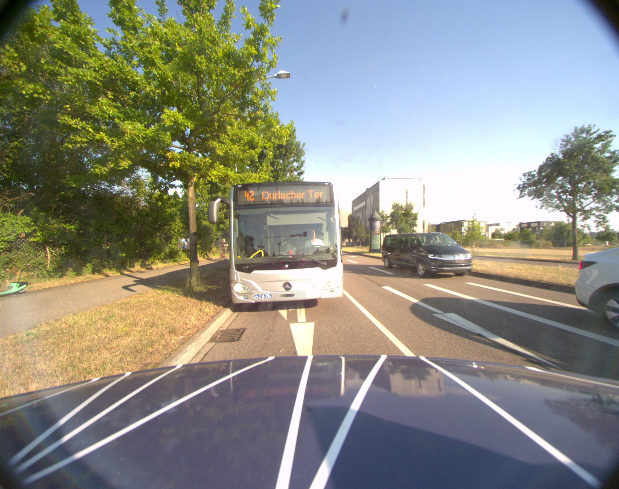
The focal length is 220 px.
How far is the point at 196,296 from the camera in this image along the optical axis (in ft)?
20.3

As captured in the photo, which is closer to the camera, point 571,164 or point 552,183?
point 571,164

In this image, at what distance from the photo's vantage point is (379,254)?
24.2 meters

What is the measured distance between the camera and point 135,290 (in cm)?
716

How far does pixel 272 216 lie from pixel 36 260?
8.36 m

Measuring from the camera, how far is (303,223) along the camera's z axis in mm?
4876

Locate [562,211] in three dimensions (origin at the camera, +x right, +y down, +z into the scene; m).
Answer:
(23.31, -3.31, 20.15)

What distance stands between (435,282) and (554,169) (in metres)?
18.8

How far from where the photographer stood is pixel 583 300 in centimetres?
381

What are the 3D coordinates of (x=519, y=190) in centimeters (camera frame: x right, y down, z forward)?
(2051, -551, 2138)

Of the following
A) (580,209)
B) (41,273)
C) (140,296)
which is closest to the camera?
(140,296)

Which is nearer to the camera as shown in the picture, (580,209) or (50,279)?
(50,279)

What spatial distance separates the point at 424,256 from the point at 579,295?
5.22 m

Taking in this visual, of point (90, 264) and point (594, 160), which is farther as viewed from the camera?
point (594, 160)

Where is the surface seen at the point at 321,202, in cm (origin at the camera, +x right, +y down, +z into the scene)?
(24, -98, 486)

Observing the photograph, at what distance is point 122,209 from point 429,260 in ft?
45.5

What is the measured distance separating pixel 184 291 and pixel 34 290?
4.18m

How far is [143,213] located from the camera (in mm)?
11076

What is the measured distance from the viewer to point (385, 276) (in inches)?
406

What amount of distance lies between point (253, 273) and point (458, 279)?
8.71 m

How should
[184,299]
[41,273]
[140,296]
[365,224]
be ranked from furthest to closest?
1. [365,224]
2. [41,273]
3. [140,296]
4. [184,299]

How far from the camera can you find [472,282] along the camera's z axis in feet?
27.6

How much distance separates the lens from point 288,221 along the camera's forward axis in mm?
4896
